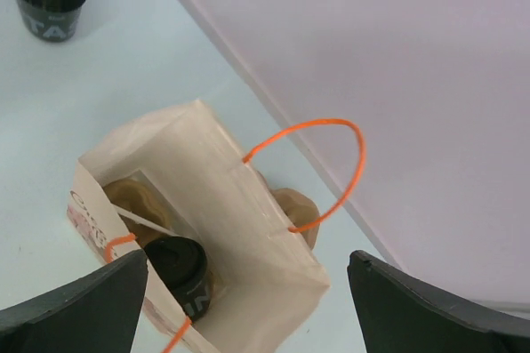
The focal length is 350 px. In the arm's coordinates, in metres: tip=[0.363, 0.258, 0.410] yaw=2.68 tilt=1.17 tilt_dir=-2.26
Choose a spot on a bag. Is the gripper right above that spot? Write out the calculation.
Bag: pixel (177, 150)
Where the gripper would land: (120, 283)
Gap right in the image: about 0.024 m
Gap up in the image: about 0.134 m
Image right, in the arm's axes = (cos(yaw), sin(yaw)) = (cos(2.68), sin(2.68)) = (-0.895, 0.445)
Image up, in the arm's axes = (-sin(yaw), cos(yaw)) = (-0.445, -0.895)
Move = gap right * image right + gap up * image up = 0.024 * (-0.895, 0.445) + 0.134 * (-0.445, -0.895) = (-0.081, -0.109) m
Target = tip + move = (0.363, 0.258) + (-0.081, -0.109) = (0.282, 0.149) m
Distance to move = sqrt((-0.081)^2 + (-0.109)^2) = 0.136 m
Lined up (within 0.02 m)? 0.136 >= 0.02, so no
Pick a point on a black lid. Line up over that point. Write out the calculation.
Black lid: pixel (177, 258)
Where the gripper would land: (120, 283)
Gap right in the image: about 0.051 m
Gap up in the image: about 0.029 m
Image right, in the arm's axes = (cos(yaw), sin(yaw)) = (cos(2.68), sin(2.68)) = (-0.895, 0.445)
Image up, in the arm's axes = (-sin(yaw), cos(yaw)) = (-0.445, -0.895)
Move = gap right * image right + gap up * image up = 0.051 * (-0.895, 0.445) + 0.029 * (-0.445, -0.895) = (-0.059, -0.003) m
Target = tip + move = (0.363, 0.258) + (-0.059, -0.003) = (0.304, 0.255) m
Distance to move = sqrt((-0.059)^2 + (-0.003)^2) = 0.059 m
Lined up before the move (within 0.02 m)? 0.059 >= 0.02, so no
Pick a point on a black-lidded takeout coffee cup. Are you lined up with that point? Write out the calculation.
Black-lidded takeout coffee cup: pixel (51, 20)
Where the gripper would land: (120, 283)
Gap right in the image: about -0.117 m
Gap up in the image: about 0.315 m
Image right, in the arm's axes = (cos(yaw), sin(yaw)) = (cos(2.68), sin(2.68)) = (-0.895, 0.445)
Image up, in the arm's axes = (-sin(yaw), cos(yaw)) = (-0.445, -0.895)
Move = gap right * image right + gap up * image up = -0.117 * (-0.895, 0.445) + 0.315 * (-0.445, -0.895) = (-0.035, -0.334) m
Target = tip + move = (0.363, 0.258) + (-0.035, -0.334) = (0.328, -0.076) m
Distance to move = sqrt((-0.035)^2 + (-0.334)^2) = 0.336 m
Lined up (within 0.02 m)? 0.336 >= 0.02, so no
